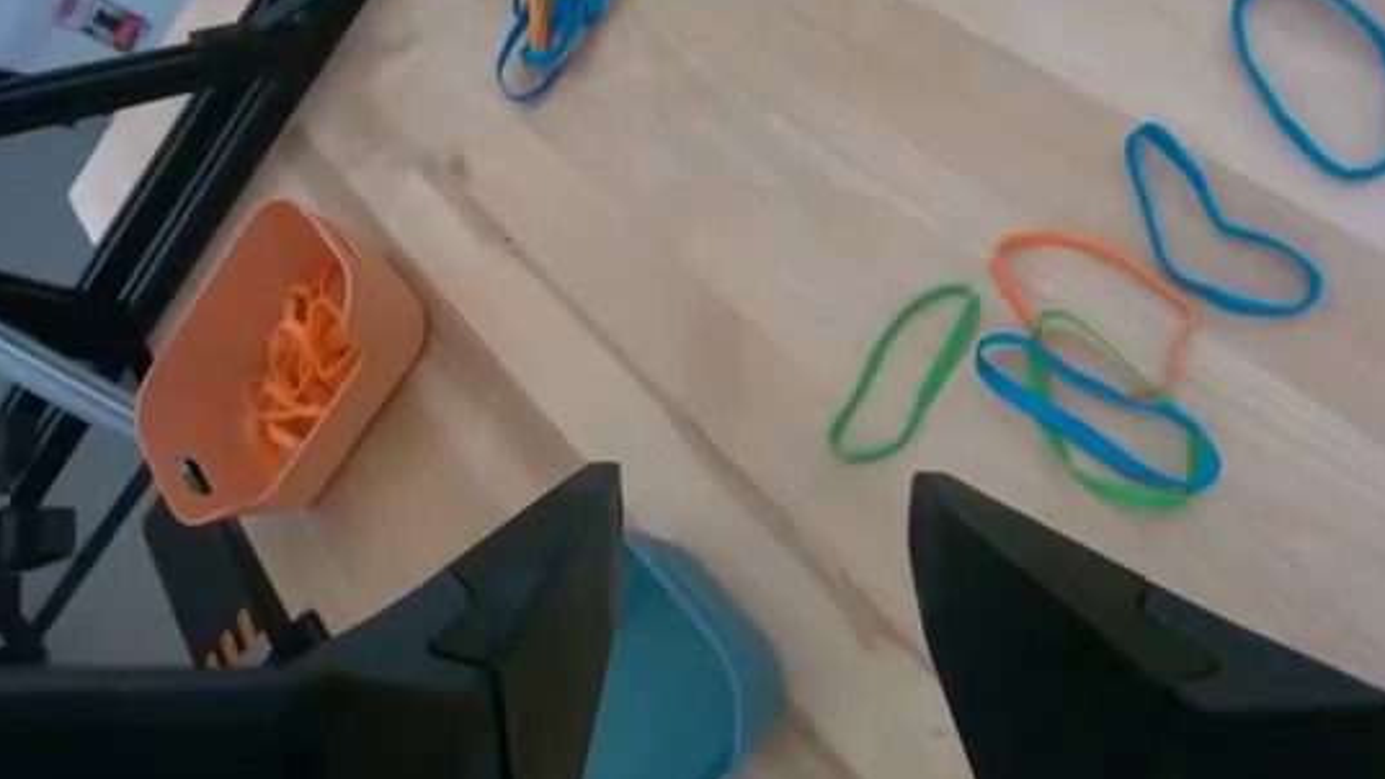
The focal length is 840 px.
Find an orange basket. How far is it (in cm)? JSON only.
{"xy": [223, 478], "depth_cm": 43.5}
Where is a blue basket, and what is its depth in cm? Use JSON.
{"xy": [695, 674], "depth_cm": 32.2}
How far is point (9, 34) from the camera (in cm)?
169.4
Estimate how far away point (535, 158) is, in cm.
41.6
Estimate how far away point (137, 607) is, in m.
1.906
